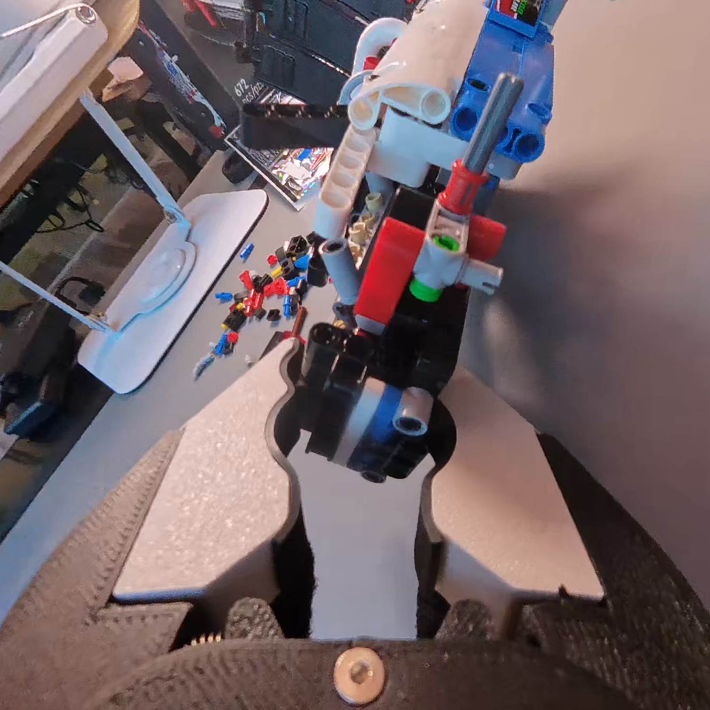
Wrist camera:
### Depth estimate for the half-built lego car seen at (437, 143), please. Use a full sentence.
Along the camera's viewing axis, the half-built lego car seen at (437, 143) is 11 centimeters out.

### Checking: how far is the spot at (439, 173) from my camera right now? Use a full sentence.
Measured from the camera, the spot at (439, 173) is 11 centimeters away.

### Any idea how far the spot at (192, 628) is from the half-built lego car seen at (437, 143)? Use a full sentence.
Measured in 3D, the distance from the spot at (192, 628) to the half-built lego car seen at (437, 143) is 11 centimeters.

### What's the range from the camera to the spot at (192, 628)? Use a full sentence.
The spot at (192, 628) has a depth from the camera of 6 centimeters.

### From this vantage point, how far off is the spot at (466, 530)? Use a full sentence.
From where the picture was taken, the spot at (466, 530) is about 7 centimeters away.

